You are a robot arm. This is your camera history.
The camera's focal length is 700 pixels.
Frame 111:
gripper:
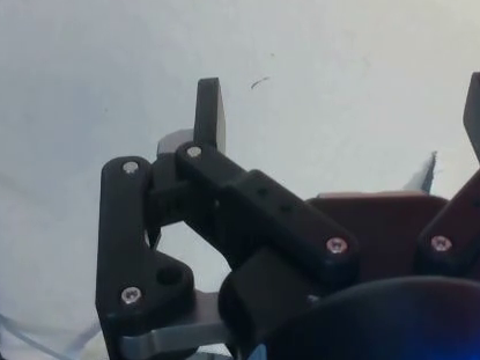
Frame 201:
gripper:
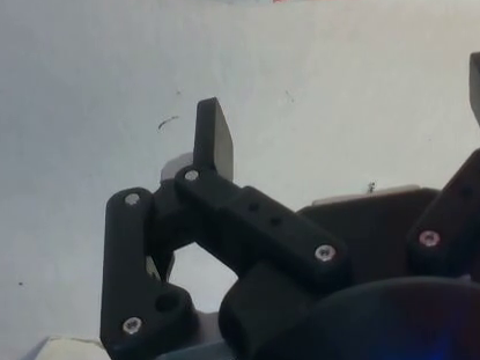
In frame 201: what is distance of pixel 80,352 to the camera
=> 641 mm.
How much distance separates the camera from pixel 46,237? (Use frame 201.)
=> 522 mm.
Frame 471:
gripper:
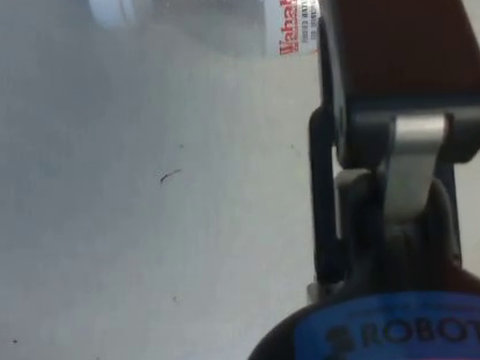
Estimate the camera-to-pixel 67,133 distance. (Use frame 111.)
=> 550 mm.
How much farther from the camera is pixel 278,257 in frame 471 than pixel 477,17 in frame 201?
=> 95 mm.
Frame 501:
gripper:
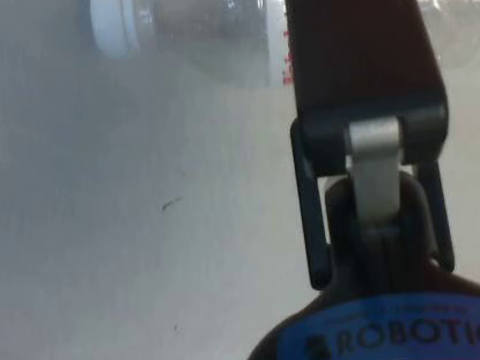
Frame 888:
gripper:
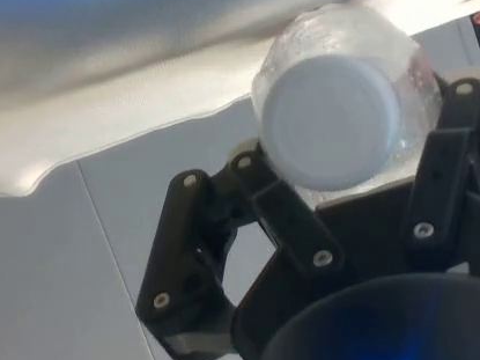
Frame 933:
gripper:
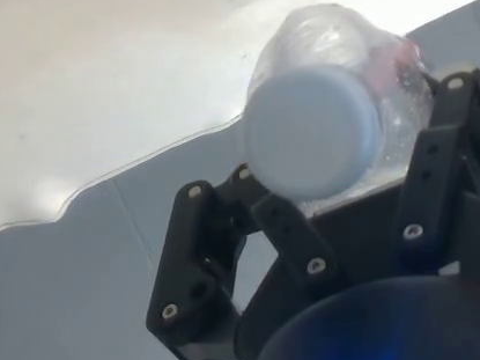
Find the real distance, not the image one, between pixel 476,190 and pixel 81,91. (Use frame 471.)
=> 253 mm.
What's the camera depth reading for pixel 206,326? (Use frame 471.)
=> 543 mm.
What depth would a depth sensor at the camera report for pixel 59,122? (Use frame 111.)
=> 544 mm.
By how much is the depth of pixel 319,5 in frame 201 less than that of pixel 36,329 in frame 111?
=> 352 mm.
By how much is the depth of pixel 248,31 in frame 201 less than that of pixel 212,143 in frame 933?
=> 865 mm.
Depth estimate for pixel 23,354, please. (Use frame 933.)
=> 1257 mm.
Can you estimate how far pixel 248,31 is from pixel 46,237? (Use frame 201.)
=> 231 mm.
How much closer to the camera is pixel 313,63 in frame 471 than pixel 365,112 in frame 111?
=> 150 mm.
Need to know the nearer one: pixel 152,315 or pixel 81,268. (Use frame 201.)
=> Pixel 152,315.
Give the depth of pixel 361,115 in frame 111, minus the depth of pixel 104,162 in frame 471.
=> 109 mm.
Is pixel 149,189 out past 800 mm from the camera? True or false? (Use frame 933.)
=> True.
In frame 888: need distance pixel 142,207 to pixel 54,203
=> 149 mm.
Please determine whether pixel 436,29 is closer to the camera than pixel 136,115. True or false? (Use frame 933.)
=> False.
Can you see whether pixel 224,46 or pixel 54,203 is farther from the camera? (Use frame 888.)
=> Pixel 54,203.
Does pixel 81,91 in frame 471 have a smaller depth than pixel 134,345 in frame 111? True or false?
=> False.
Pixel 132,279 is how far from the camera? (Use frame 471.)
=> 499 mm.
